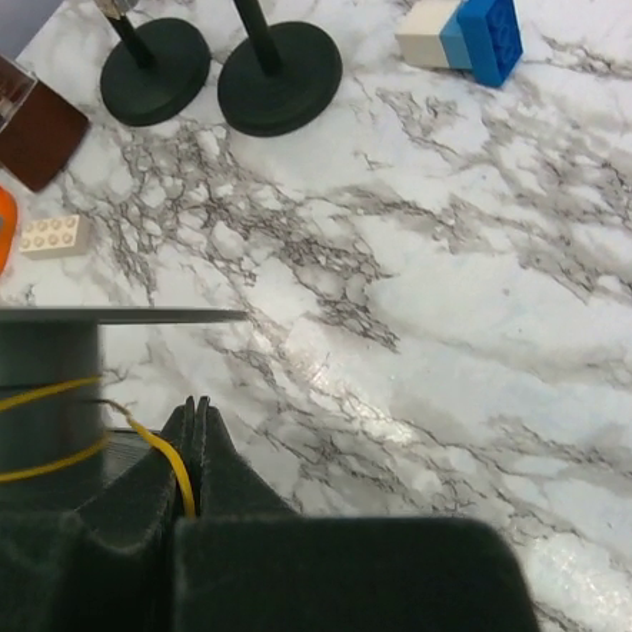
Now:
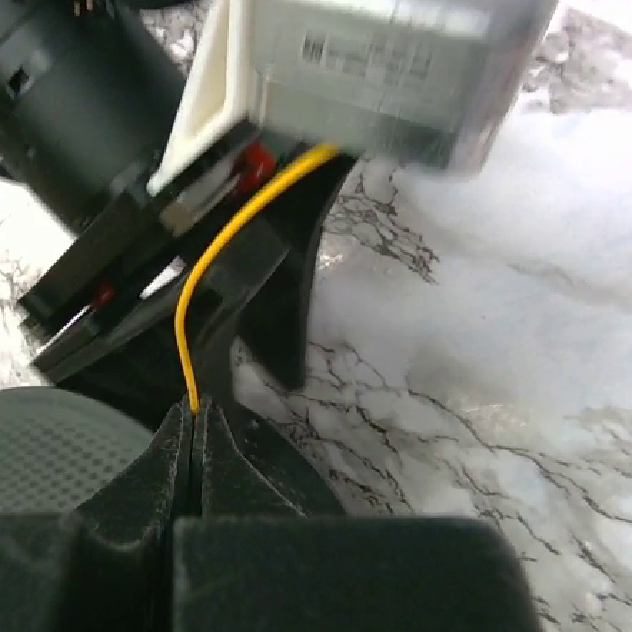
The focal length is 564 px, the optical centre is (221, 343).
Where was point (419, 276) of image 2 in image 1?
[389, 349]
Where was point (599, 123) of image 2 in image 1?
[476, 260]
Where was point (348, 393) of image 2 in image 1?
[355, 423]
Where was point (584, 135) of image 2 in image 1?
[469, 267]
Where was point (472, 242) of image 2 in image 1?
[417, 328]
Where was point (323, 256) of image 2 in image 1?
[326, 340]
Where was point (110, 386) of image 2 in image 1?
moved
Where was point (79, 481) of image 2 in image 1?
hidden
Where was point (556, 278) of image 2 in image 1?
[465, 347]
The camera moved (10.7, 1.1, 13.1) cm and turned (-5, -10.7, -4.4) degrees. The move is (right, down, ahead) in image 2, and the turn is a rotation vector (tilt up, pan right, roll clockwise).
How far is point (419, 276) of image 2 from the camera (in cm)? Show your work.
Same point in image 1: (389, 349)
Lens distortion: small
Without the rotation = (389, 349) rotated by (5, 10.7, 4.4) degrees = (513, 316)
Disparity in x = 513 − 419 = 94 px
Pixels from centre = 513 − 221 = 292 px
Depth = (focal length × move right − pixels from centre × move ahead) / disparity = (564 × 10.7 − 292 × 13.1) / 94 = (6034.8 − 3825.2) / 94 = 2209.6 / 94 = 23.5 cm
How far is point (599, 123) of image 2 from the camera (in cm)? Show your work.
Same point in image 1: (476, 260)
Lens distortion: too large to triangulate
Estimated depth ≈ 21.1 cm
